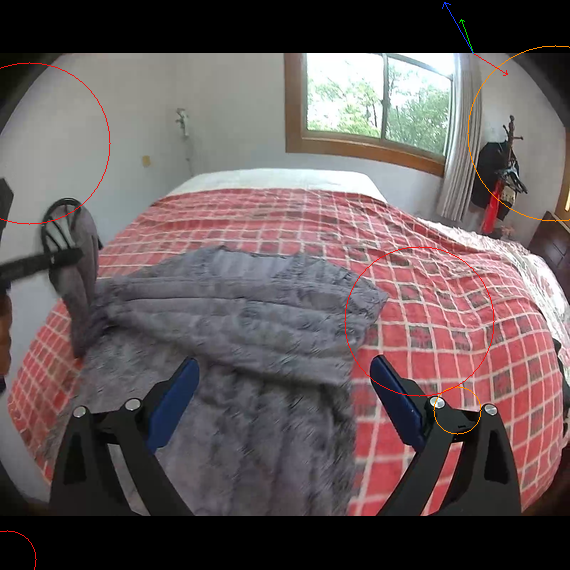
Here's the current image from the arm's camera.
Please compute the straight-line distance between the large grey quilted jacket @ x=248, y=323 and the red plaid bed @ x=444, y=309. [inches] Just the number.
13.9
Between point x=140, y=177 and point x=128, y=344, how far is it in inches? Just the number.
61.1
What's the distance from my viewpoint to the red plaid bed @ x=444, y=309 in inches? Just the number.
13.1
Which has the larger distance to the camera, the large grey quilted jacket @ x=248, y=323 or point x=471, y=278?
point x=471, y=278
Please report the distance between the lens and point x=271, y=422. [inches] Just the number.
8.0
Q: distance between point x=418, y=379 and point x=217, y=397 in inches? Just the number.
10.3
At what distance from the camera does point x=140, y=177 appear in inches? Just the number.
46.6
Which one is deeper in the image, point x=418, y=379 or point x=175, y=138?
point x=175, y=138
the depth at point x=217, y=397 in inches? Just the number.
8.9
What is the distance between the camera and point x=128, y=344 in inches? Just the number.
10.9
